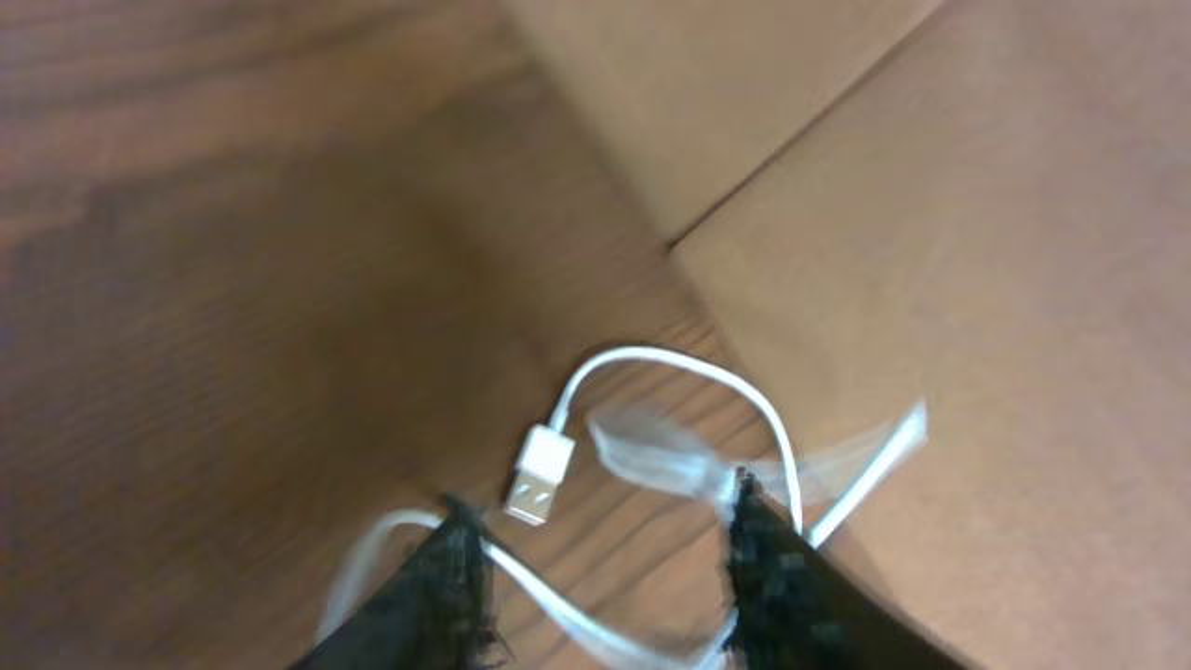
The breadth of the plug located at [548, 447] is about 1.3 cm.
From the look of it, the plug located at [548, 447] is 17.6 cm from the camera.
The overall length of the plug located at [548, 447] works out to 2.6 cm.
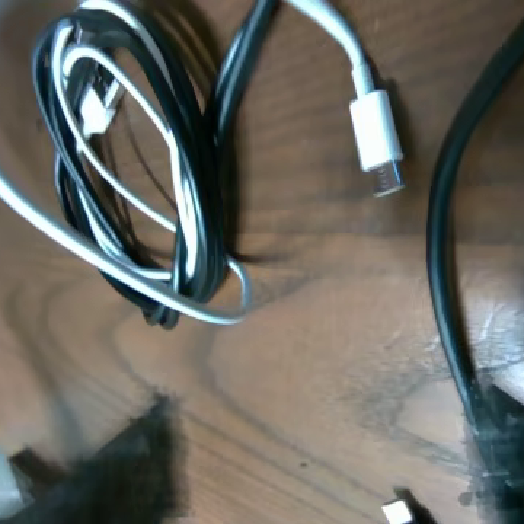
From the look of it, the plug located at [371, 115] is 11.2 cm from the camera.
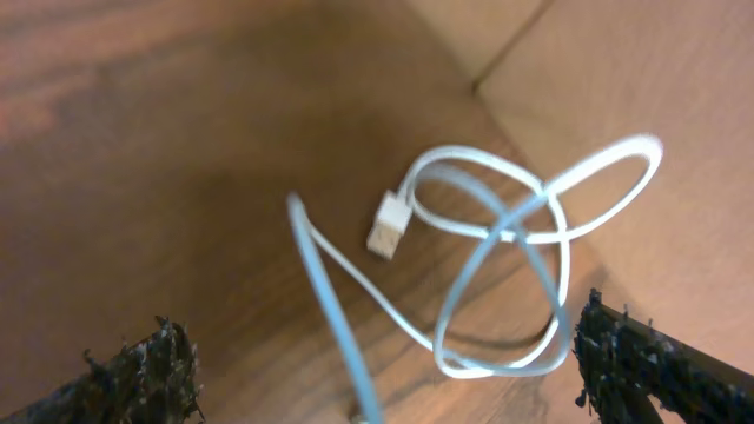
From the look of it, the white plug located at [394, 212] is 16.5 cm from the camera.
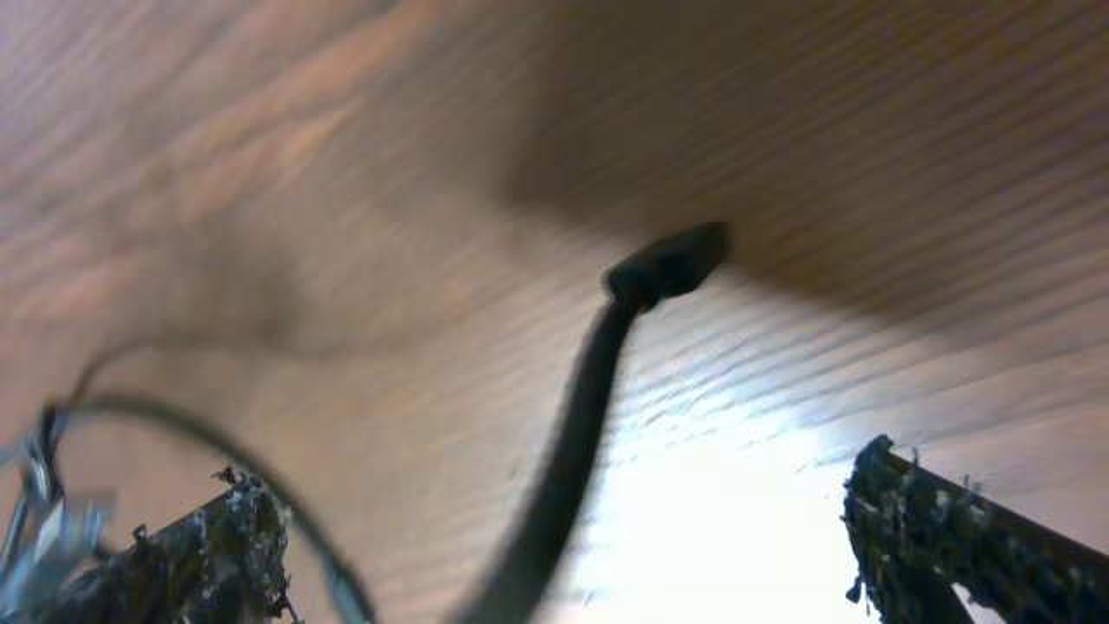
From the look of it, the black plug located at [664, 271] is 16.0 cm from the camera.
